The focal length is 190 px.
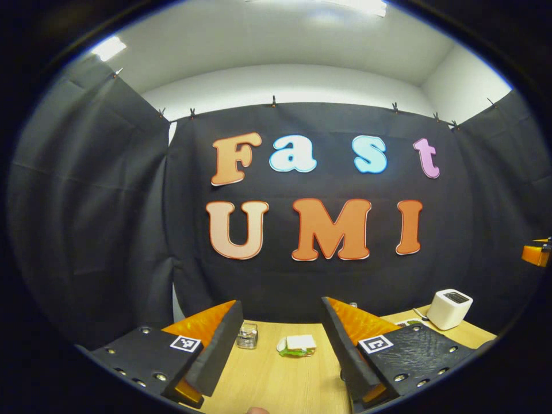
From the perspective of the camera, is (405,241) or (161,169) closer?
(405,241)

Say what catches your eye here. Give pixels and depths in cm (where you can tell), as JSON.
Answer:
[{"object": "glass holder", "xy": [246, 334]}, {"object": "plate", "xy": [282, 344], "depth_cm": 52.5}, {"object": "wooden table", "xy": [268, 379]}, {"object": "white toaster", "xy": [449, 309]}]

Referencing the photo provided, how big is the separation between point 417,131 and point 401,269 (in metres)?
0.920

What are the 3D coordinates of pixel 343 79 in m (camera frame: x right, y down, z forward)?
(0.590, -1.304, 1.171)

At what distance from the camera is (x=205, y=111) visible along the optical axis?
1110 mm

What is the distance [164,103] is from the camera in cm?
128.7

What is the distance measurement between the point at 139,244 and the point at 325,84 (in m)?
1.776

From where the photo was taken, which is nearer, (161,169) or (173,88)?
(161,169)

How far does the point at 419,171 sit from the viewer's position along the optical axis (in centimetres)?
74.6

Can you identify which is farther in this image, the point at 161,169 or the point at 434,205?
the point at 161,169

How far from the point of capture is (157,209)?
82.0 centimetres

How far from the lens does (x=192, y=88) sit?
1274mm

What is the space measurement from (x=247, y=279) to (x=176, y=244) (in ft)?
1.437

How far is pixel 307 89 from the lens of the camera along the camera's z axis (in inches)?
44.91

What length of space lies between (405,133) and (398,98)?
704 millimetres

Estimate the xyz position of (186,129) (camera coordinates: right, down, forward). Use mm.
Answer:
(-579, -569, 979)

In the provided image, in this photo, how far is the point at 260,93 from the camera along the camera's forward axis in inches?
45.46

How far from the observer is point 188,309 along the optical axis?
793 millimetres
